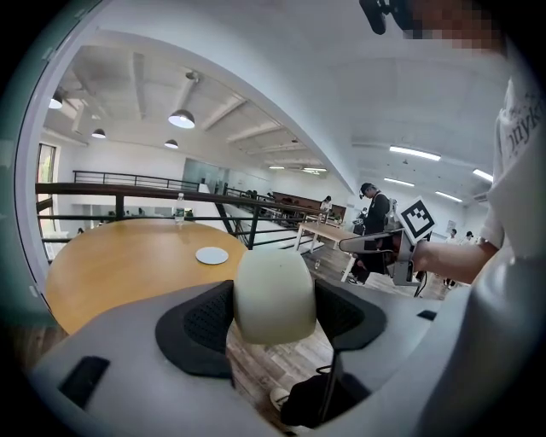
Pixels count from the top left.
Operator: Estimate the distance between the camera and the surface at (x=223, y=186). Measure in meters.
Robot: 7.58 meters
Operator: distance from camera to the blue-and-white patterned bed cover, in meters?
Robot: I don't see a blue-and-white patterned bed cover.
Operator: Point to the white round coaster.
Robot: (x=212, y=255)
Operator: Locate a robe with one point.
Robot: I don't see a robe.
